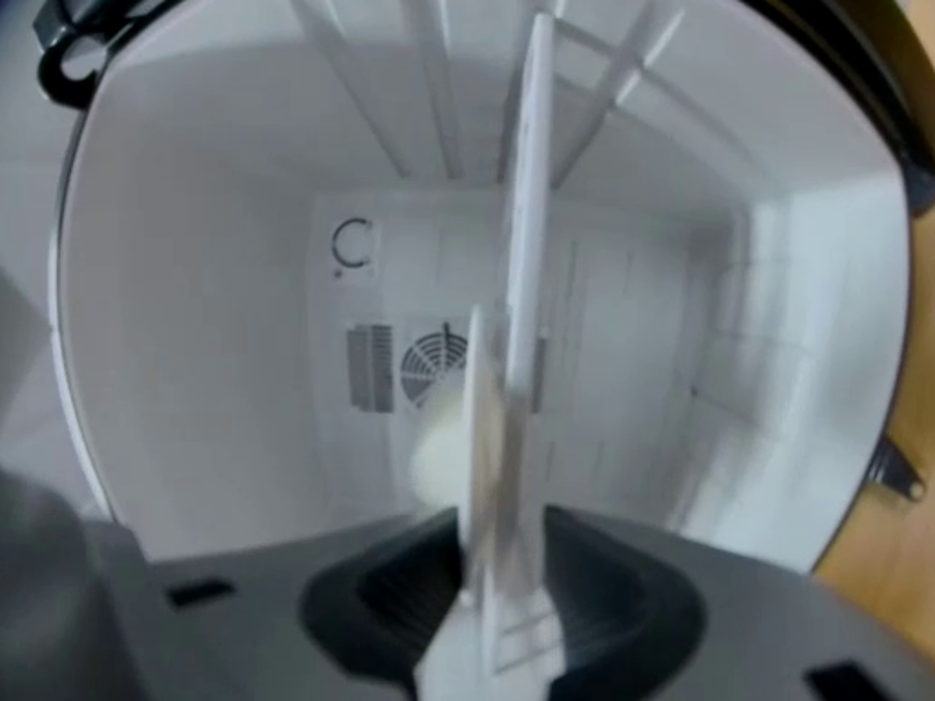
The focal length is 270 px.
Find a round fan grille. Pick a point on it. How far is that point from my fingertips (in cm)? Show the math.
Where the fingertips would meet: at (481, 505), depth ≈ 10.7 cm
Round fan grille: at (441, 353), depth ≈ 23.9 cm
Ahead = object depth - fingertip depth = 23.9 - 10.7 = 13.2 cm
Right of the fingertips ≈ -4.4 cm
Down from the fingertips ≈ -7.4 cm
Distance = sqrt(ahead^2 + right^2 + down^2) = sqrt(13.2^2 + (-4.4)^2 + (-7.4)^2) = 15.8 cm
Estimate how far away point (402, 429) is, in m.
0.262
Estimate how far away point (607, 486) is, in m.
0.296
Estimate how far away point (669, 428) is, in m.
0.269
